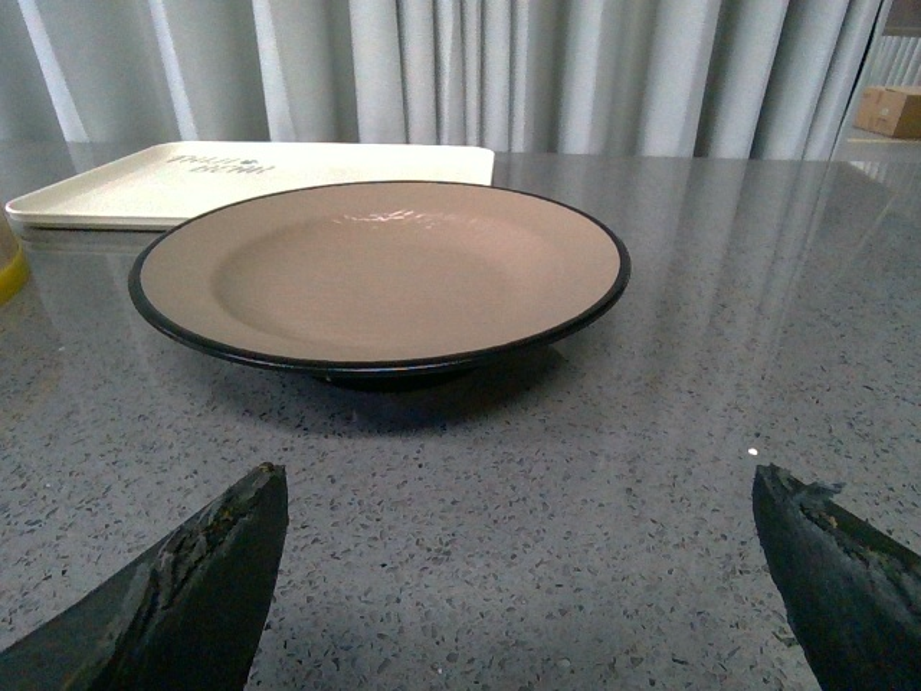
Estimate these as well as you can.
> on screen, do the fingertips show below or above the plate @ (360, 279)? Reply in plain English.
The fingertips appear below the plate @ (360, 279) in the photo.
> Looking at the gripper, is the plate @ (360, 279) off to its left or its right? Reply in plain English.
Measured against the claw, the plate @ (360, 279) lies left.
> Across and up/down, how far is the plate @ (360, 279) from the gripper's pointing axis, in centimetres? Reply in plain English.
Aligning the claw with the plate @ (360, 279) in the gripper frame takes 6.3 cm left and 5.2 cm down.
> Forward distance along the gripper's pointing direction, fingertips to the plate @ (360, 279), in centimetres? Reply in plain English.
Only counting the approach direction, the plate @ (360, 279) is forward of the fingertip plane by 21.2 cm.
